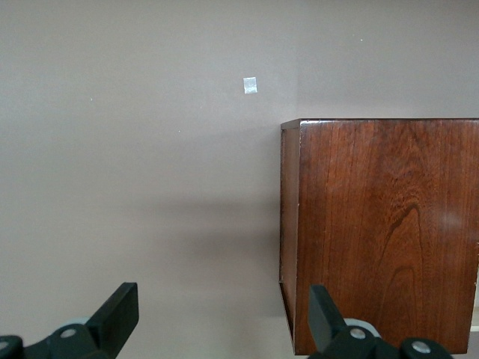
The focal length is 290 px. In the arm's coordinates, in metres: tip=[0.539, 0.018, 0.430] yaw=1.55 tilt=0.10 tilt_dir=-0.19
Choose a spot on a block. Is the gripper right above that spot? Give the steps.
Block: at (379, 192)
Where the gripper would land: (240, 174)
Offset right in the image ≈ 0.190 m
Offset up in the image ≈ 0.005 m (as if seen from straight overhead; perspective puts the point's pixel below the landing spot)
Image right, in the arm's axes = (cos(yaw), sin(yaw)) = (cos(1.55), sin(1.55)) = (0.021, 1.000)
Image up, in the arm's axes = (-sin(yaw), cos(yaw)) = (-1.000, 0.021)
Move = offset right × image right + offset up × image up = 0.190 × (0.021, 1.000) + 0.005 × (-1.000, 0.021) = (-0.001, 0.190) m
Target = tip + move = (0.539, 0.018) + (-0.001, 0.190) = (0.538, 0.208) m
Length of the move = √((-0.001)² + 0.190²) = 0.190 m
Lined up (within 0.02 m)? 0.190 ≥ 0.02, so no
